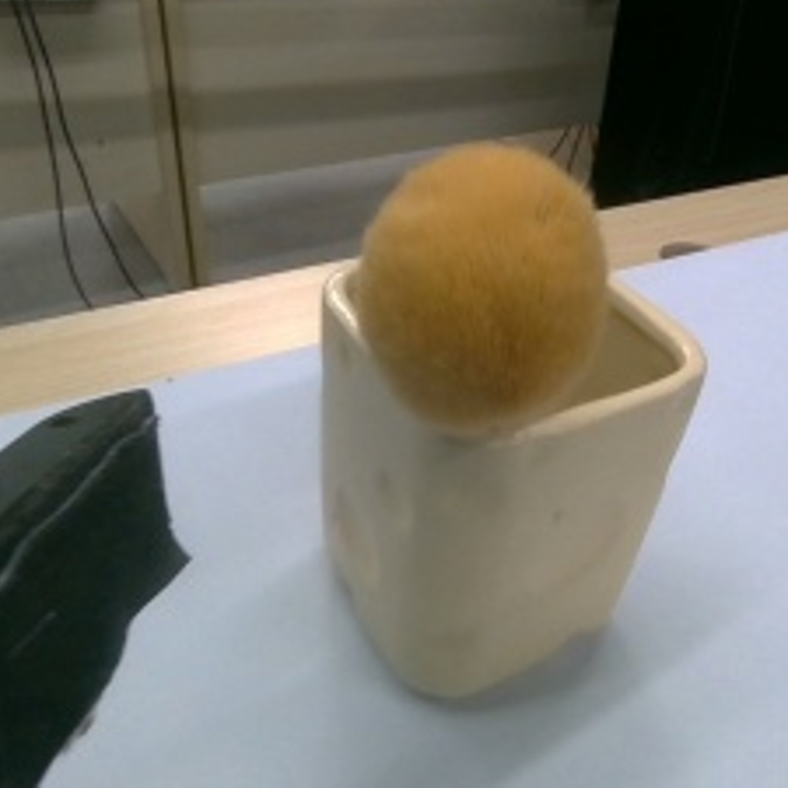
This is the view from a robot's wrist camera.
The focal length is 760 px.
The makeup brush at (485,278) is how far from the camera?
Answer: 105 mm
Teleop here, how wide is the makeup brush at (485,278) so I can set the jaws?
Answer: 40 mm
